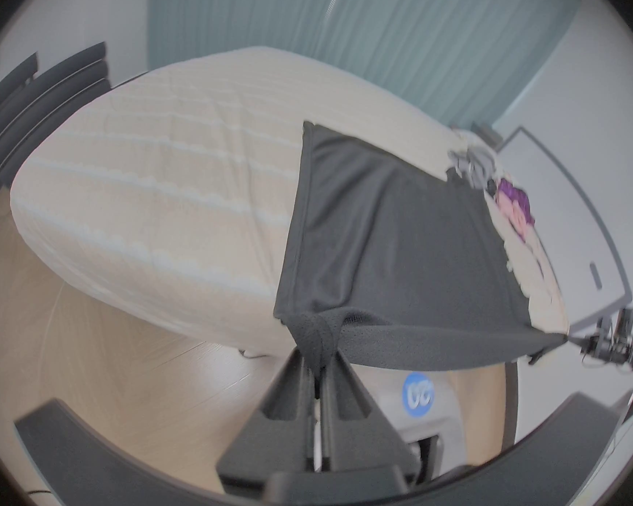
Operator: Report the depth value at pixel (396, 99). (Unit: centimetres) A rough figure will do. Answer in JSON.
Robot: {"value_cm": 84}
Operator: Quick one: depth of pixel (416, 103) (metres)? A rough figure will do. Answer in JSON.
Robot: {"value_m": 1.22}
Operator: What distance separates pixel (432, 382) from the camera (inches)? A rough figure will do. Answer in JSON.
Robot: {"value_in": 13}
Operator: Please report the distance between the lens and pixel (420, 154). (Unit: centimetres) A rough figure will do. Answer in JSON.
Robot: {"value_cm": 45}
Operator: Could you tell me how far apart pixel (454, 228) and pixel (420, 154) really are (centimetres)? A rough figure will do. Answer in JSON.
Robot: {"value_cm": 26}
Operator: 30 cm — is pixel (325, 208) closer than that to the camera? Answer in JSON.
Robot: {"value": true}
